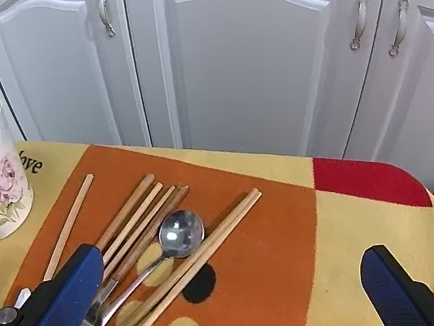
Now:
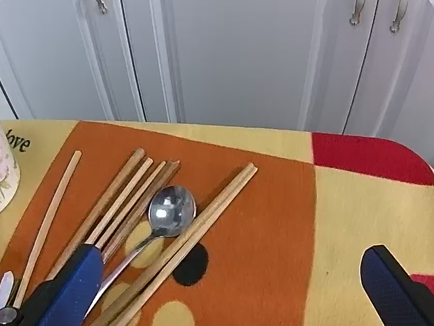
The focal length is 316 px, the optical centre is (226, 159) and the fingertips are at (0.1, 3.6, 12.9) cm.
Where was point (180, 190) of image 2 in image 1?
[189, 215]
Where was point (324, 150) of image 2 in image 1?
[325, 175]
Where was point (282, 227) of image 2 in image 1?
[285, 248]
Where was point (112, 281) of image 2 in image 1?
[125, 299]
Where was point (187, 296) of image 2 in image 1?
[196, 313]
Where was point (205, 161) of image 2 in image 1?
[212, 186]
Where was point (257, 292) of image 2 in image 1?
[262, 309]
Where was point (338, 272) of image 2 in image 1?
[338, 290]
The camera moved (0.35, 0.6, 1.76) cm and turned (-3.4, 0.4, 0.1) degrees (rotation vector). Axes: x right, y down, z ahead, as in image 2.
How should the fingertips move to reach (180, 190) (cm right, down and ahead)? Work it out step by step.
In image 1: (189, 215)
Lens distortion: small
Without the rotation = (189, 215) rotated by (3.4, -0.4, -0.1) degrees = (187, 196)
Shift in x = 187 - 180 = 7 px, too small to triangulate
Estimated depth ≈ 24.9 cm
Right of the camera = (x - centre x) * depth / focal length = (180 - 226) * 24.9 / 316 = -3.6 cm
Down from the camera = (y - centre y) * depth / focal length = (190 - 159) * 24.9 / 316 = 2.4 cm
From the fingertips = (right, down, depth) - fingertips = (-3.6, 2.4, 24.9) - (0.1, 3.6, 12.9) = (-3.7, -1.2, 12.0) cm
Between the fingers? no
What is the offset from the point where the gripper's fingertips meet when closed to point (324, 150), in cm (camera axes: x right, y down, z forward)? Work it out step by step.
In image 1: (325, 175)
Lens distortion: small
Without the rotation = (325, 175) rotated by (3.4, -0.4, -0.1) degrees = (322, 156)
Shift in y = 156 - 150 = 6 px, too small to triangulate
Estimated depth ≈ 30.2 cm
Right of the camera ≈ 9.6 cm
Down from the camera ≈ -0.9 cm
From the fingertips = (right, down, depth) - fingertips = (9.6, -0.9, 30.2) - (0.1, 3.6, 12.9) = (9.5, -4.5, 17.3) cm
Between the fingers? no
